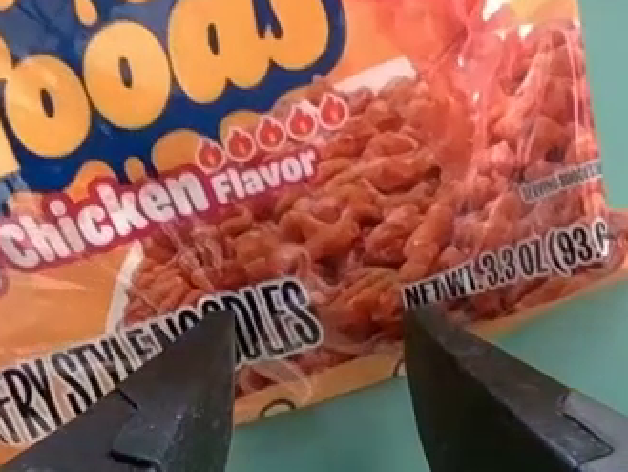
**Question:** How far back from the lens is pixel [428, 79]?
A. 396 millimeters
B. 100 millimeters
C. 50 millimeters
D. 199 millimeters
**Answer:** B.

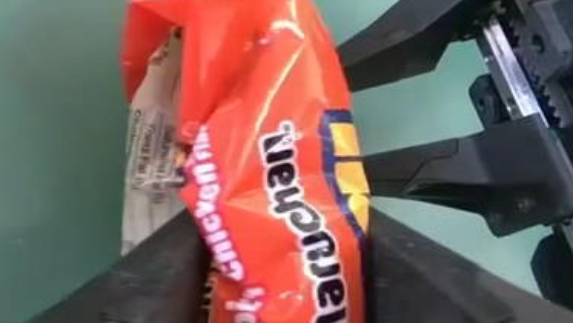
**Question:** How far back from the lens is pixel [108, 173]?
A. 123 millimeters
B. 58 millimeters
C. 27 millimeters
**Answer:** A.

